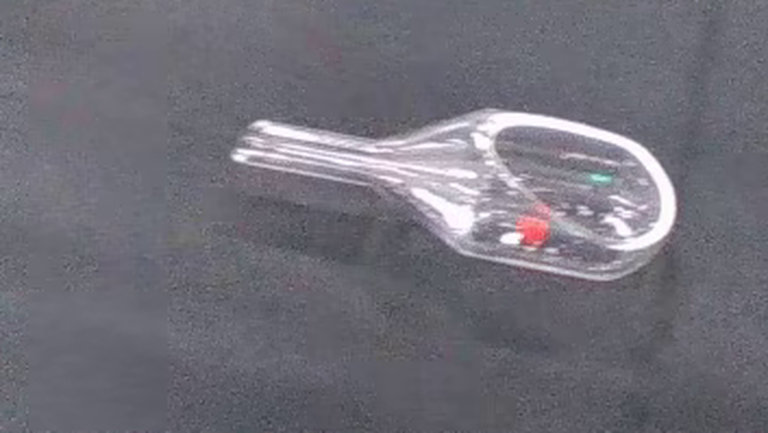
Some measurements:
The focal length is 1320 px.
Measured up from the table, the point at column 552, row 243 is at 0 mm.
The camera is 258 mm above the table.
